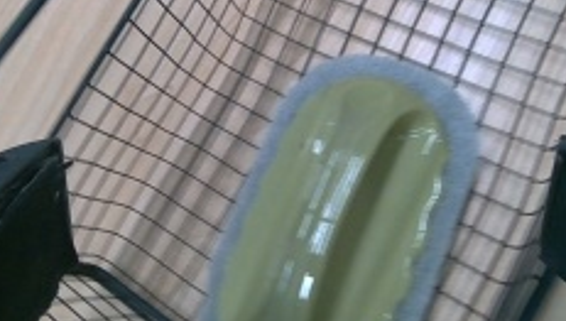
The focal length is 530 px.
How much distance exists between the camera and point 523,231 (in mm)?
205

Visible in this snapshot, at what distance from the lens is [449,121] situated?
0.198 meters

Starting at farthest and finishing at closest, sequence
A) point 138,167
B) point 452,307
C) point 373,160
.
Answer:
point 138,167, point 452,307, point 373,160

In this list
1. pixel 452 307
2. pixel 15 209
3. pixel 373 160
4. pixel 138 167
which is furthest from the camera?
pixel 138 167

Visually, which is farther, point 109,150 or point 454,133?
point 109,150

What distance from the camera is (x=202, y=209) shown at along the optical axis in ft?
0.778

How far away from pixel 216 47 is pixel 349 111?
0.091 meters

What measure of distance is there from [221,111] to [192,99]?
0.016 meters

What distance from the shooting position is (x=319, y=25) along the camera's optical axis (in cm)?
24.2

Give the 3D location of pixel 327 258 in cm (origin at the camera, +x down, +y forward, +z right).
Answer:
(3.1, 17.3, 1.4)

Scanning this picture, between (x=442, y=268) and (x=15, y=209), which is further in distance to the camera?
(x=442, y=268)

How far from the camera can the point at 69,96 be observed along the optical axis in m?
0.272

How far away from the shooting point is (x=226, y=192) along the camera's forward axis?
236 mm

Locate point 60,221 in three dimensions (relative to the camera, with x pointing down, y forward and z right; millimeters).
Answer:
(10, 84, -36)

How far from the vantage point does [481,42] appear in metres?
0.221

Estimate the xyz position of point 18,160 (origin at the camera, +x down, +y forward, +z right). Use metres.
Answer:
(0.000, 0.077, -0.039)

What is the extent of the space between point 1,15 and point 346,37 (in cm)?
20.5

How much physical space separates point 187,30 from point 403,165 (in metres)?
0.124

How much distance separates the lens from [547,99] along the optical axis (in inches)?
8.25

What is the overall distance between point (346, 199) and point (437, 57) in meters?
0.086

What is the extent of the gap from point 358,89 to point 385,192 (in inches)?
1.52

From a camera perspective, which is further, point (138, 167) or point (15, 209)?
point (138, 167)

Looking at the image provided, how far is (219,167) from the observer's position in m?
0.239
